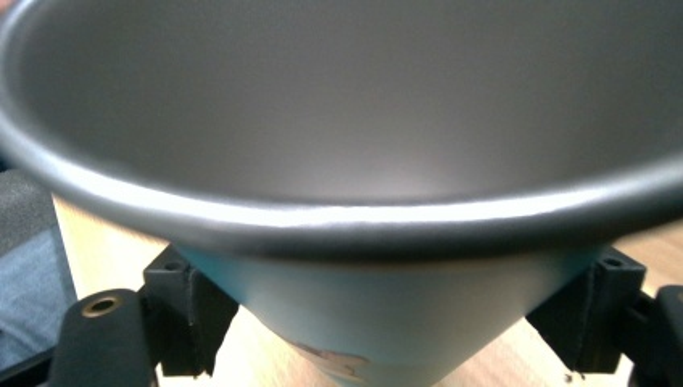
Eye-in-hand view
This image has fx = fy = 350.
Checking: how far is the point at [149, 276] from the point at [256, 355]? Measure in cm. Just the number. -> 10.2
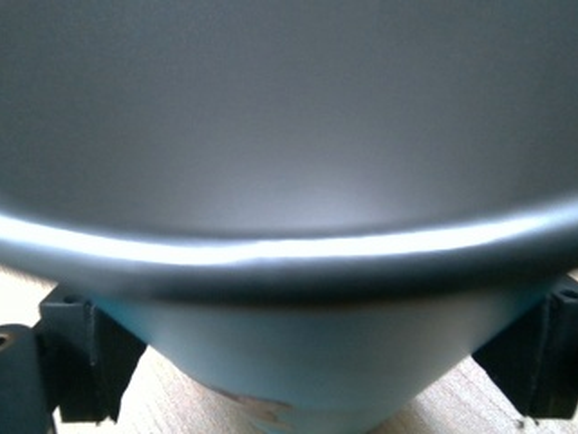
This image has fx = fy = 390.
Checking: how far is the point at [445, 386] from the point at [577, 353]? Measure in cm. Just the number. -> 6.0
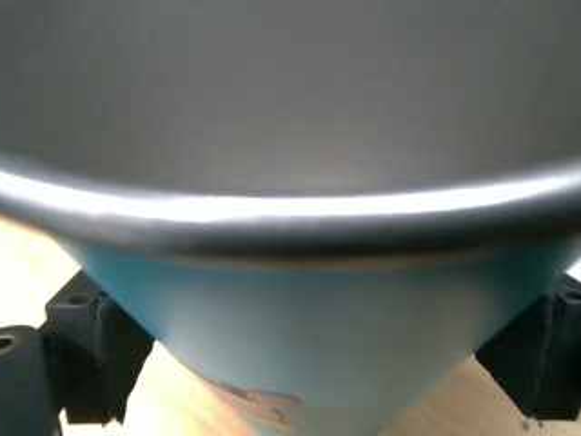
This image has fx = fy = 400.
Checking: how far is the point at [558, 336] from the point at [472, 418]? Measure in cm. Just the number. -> 12.7
